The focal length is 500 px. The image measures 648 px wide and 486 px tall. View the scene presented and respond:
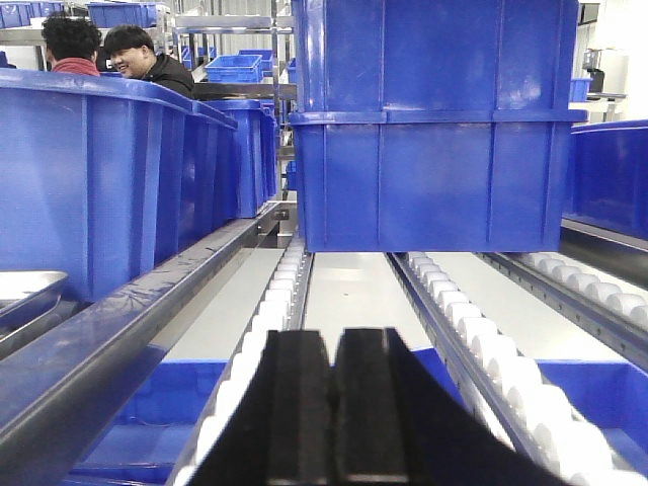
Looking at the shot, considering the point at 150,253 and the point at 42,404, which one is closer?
the point at 42,404

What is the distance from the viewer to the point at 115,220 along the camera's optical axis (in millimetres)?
383

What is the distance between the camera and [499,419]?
0.300 metres

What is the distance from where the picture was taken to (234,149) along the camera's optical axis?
2.439 ft

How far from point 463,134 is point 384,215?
5.32 inches

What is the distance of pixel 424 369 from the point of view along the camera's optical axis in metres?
0.100

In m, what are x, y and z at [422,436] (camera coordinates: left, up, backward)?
(-0.015, -0.032, -0.077)

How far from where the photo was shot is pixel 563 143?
23.21 inches

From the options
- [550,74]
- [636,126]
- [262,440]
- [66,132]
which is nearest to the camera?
[262,440]

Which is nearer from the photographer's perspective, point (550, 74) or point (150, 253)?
point (150, 253)

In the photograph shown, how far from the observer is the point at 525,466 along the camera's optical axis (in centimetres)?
6.9

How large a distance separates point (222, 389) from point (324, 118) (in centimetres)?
37.0

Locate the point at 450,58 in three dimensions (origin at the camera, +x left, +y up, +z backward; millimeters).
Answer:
(-148, 202, -579)

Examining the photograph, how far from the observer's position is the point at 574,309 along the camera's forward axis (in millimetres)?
500

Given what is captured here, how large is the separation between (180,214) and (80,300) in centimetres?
17.9

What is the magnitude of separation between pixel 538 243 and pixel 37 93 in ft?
1.821

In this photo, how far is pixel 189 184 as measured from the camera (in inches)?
23.43

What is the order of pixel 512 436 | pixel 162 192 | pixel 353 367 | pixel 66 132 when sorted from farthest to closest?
pixel 162 192, pixel 66 132, pixel 512 436, pixel 353 367

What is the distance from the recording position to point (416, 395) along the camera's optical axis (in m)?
0.090

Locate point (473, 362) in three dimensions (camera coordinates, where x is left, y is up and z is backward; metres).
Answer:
(-0.100, -0.089, -0.333)

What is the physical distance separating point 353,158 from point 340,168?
0.020 metres

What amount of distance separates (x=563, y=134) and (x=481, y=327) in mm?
329

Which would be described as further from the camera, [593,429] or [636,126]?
[636,126]
